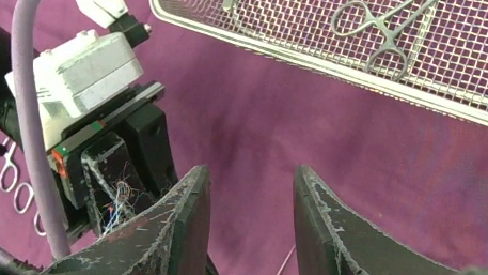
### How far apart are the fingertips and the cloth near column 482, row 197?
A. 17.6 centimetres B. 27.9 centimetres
A

